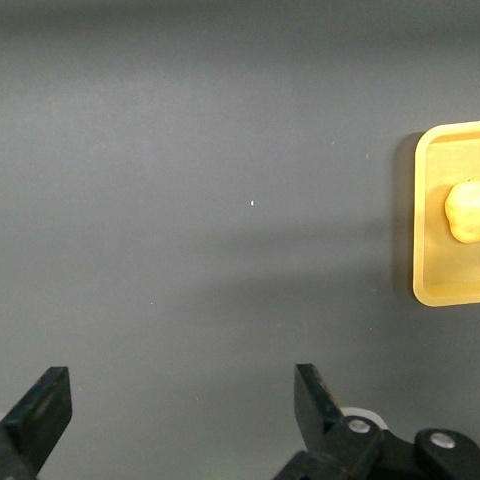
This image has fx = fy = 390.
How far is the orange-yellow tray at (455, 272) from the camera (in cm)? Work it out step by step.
Physical size ≈ 26.5 cm
Edge pixels: (469, 123), (469, 302)
Apparent size = 302 - 123 = 179 px
Depth = focal length * physical size / apparent size = 390 * 26.5 / 179 = 57.7 cm
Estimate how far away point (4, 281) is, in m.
0.597
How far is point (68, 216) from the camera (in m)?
0.575
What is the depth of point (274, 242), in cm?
58.3
